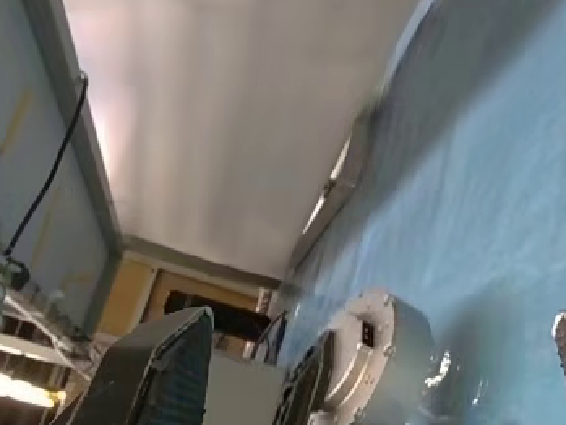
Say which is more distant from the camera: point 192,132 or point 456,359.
point 192,132
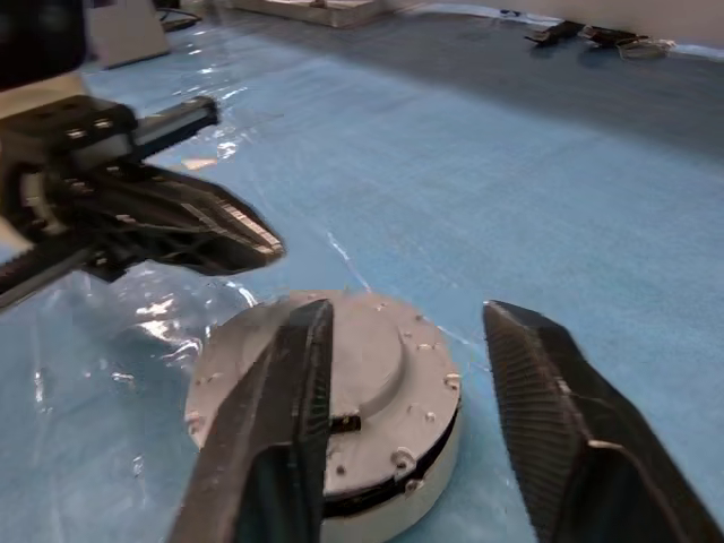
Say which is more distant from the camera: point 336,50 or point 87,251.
point 336,50
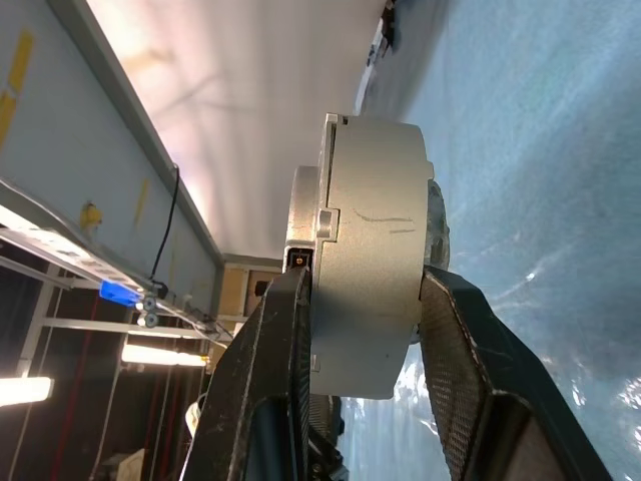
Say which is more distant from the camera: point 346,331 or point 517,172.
point 517,172
